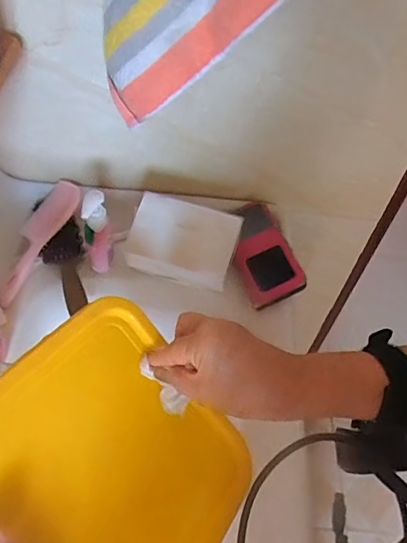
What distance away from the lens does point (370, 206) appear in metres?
0.767

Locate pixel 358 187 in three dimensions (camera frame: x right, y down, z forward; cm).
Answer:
(23.7, -12.8, 73.7)

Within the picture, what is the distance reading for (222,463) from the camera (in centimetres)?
46.6

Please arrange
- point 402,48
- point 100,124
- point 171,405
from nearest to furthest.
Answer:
point 171,405, point 402,48, point 100,124

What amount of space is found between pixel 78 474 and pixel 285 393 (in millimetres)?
174

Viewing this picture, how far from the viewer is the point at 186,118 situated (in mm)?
645

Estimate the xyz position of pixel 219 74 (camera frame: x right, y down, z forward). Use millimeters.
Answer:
(20, -244, 583)

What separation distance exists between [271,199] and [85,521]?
52.8cm

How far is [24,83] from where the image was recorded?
2.032 ft

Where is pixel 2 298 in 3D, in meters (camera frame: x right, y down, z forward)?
(-0.269, 0.035, 0.646)

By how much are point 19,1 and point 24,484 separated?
50.7 centimetres

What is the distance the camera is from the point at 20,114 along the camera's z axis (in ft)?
2.160

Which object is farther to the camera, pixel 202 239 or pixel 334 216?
pixel 334 216

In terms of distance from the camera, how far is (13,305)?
648mm

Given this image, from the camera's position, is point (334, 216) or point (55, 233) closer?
point (55, 233)

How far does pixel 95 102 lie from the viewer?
2.089 ft

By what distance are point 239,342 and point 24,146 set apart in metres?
0.490

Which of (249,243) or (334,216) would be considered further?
(334,216)

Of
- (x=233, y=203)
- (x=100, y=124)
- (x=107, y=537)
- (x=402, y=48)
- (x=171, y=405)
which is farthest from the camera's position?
(x=233, y=203)

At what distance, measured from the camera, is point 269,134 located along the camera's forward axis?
0.665 m

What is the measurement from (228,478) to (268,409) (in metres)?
0.124

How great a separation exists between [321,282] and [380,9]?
47.4 cm

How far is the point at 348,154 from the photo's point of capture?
69.0 cm
